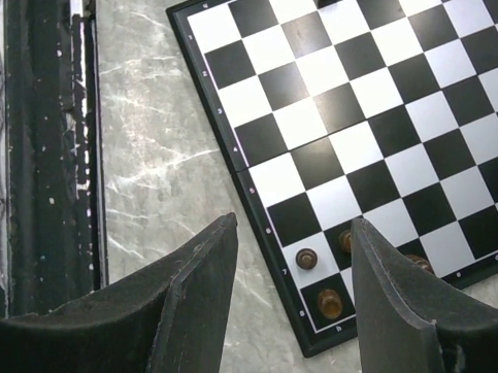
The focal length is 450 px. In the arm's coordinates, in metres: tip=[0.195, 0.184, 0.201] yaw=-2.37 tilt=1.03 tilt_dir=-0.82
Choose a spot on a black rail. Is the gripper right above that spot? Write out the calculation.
Black rail: at (39, 113)
Going straight down, the gripper lands at: (295, 237)
Error right in the picture ≈ -0.200 m
Error up in the picture ≈ 0.096 m
Picture right, in the arm's axes = (cos(yaw), sin(yaw)) = (cos(-2.37), sin(-2.37)) = (-0.717, -0.697)
Picture up, in the arm's axes = (-sin(yaw), cos(yaw)) = (0.697, -0.717)
Move = error right × picture right + error up × picture up = -0.200 × (-0.717, -0.697) + 0.096 × (0.697, -0.717) = (0.210, 0.071) m
Target = tip + move = (0.195, 0.184) + (0.210, 0.071) = (0.405, 0.255) m
Length of the move = √(0.210² + 0.071²) = 0.222 m
Lined up (within 0.02 m)? 0.222 ≥ 0.02, so no
